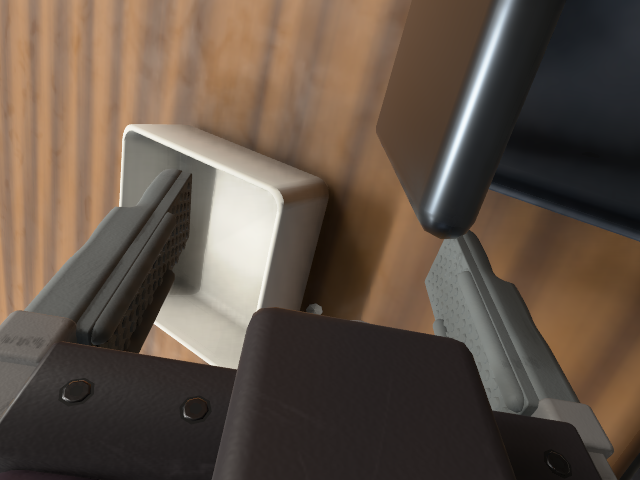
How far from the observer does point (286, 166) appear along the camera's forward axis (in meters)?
0.251

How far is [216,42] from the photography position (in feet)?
0.886

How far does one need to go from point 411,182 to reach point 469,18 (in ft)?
0.103

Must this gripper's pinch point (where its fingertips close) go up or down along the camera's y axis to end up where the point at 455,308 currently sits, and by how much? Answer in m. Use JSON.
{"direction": "down", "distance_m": 0.026}

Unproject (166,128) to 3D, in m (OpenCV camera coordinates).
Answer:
(-0.098, -0.071, 0.267)

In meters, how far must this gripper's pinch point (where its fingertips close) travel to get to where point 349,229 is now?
0.093

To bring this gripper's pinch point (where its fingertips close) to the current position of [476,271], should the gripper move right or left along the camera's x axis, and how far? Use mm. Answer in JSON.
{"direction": "right", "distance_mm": 51}

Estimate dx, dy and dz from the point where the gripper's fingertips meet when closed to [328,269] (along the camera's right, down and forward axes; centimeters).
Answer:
(0.6, 2.2, 10.5)

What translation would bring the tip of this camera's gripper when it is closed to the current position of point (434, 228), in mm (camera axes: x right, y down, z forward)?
(22, 1, -82)

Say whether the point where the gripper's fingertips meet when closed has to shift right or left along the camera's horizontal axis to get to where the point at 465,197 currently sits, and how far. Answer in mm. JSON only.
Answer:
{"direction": "right", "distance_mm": 26}

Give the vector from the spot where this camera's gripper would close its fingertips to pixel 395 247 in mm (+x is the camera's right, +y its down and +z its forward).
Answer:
(44, 8, 78)

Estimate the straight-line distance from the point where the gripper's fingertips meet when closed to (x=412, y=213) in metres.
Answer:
0.086

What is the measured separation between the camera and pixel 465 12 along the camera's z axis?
3.05 inches

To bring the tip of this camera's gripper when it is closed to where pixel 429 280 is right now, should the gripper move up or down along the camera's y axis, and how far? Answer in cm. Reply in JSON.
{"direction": "down", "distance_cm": 1.9}

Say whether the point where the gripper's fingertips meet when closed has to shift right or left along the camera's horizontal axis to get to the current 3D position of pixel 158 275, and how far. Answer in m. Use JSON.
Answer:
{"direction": "left", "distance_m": 0.048}

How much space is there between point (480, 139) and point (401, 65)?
0.089 metres

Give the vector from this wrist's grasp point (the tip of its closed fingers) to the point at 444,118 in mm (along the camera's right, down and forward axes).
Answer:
(23, -18, -84)

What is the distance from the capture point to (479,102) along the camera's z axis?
0.218ft

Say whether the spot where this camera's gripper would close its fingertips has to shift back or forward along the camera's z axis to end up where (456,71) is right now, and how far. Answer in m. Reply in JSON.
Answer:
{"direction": "back", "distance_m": 0.084}

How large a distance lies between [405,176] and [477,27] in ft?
0.114
